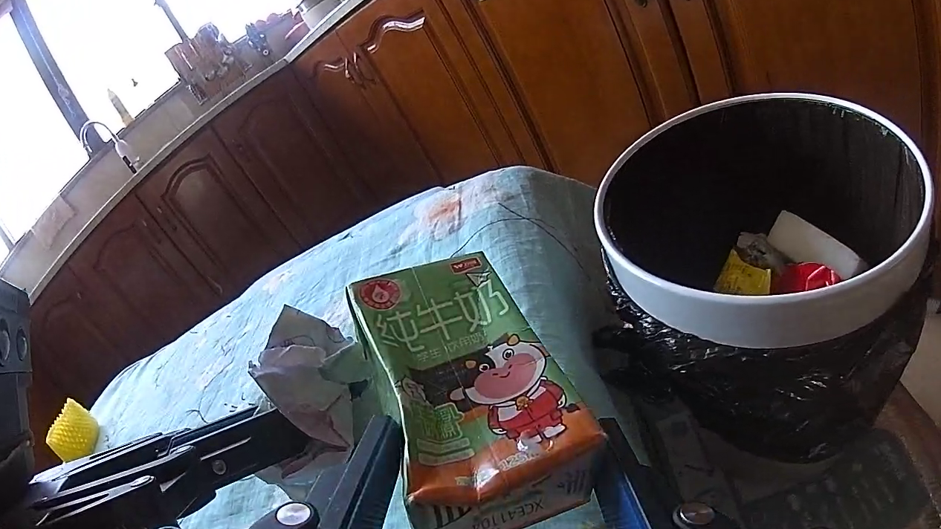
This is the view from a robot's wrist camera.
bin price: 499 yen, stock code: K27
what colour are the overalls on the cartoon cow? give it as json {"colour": "red"}
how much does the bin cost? 499 yen
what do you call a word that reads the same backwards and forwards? it's called a palindrome, like "level".
Tell me the width of the green milk carton at (x=473, y=371) in the real world. Use m. A rough figure will do. Answer in a sentence. The true width of the green milk carton at (x=473, y=371) is 0.04 m.
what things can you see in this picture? there's a drink carton, a crumpled piece of paper, a bin with a black bag, a yellow bumpy thing, a patterned cloth, wooden cupboards, a tap and parts of the gripper.
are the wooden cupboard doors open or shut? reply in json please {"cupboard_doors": "shut"}
